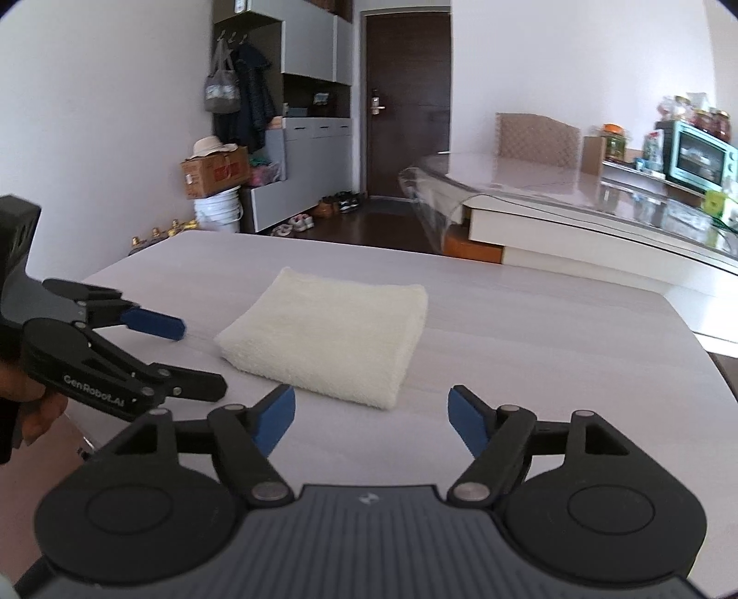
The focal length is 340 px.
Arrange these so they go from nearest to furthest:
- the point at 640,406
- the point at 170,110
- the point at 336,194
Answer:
1. the point at 640,406
2. the point at 170,110
3. the point at 336,194

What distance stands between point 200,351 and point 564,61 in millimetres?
1953

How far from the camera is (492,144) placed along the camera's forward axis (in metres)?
1.55

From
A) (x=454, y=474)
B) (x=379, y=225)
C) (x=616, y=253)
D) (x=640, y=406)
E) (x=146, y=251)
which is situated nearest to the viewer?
(x=454, y=474)

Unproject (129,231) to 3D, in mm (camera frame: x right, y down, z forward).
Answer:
(-1357, -459, 1550)

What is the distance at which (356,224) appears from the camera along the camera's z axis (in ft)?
9.01

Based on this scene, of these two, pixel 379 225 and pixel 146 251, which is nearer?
pixel 146 251

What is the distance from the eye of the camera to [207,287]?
34.8 cm

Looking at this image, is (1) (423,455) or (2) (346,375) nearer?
(1) (423,455)

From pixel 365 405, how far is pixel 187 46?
7.974 feet

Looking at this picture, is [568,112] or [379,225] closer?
[568,112]

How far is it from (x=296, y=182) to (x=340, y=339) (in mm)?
2527

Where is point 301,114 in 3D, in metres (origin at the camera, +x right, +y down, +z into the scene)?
(-0.612, -1.778, 2.671)

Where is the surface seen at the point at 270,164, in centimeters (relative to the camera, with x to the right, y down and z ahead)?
(-70.5, -105.4, 221.0)

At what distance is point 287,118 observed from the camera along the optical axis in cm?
214.8

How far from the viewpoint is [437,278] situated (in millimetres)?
368

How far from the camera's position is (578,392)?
20.3cm

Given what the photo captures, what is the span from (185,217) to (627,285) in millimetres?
2241

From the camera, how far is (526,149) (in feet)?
4.44

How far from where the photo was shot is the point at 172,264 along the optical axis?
41.3 cm

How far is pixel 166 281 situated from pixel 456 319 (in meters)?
0.34

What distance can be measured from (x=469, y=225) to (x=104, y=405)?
1.355ft

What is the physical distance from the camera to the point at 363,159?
10.788 feet
